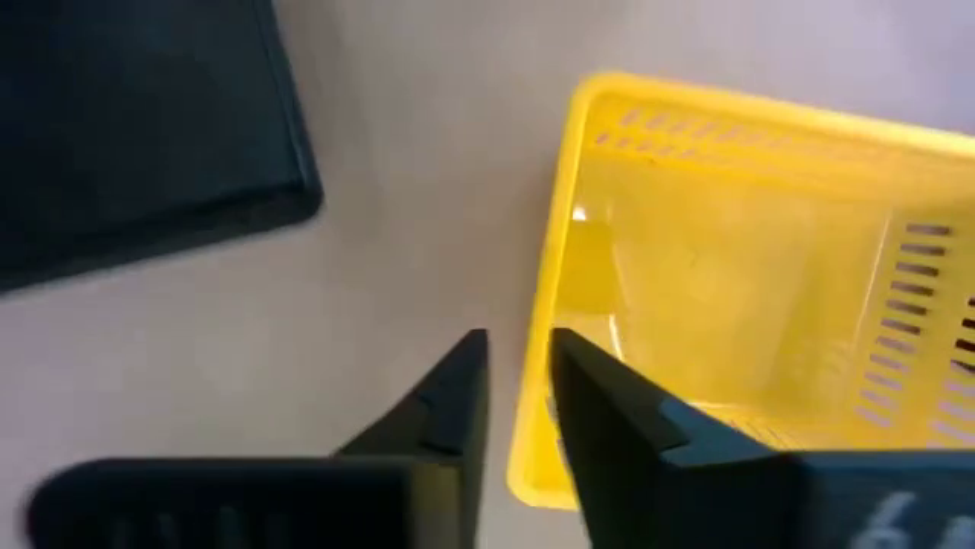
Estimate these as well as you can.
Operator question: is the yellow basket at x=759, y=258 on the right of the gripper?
yes
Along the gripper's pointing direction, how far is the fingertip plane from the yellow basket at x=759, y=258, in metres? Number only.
0.073
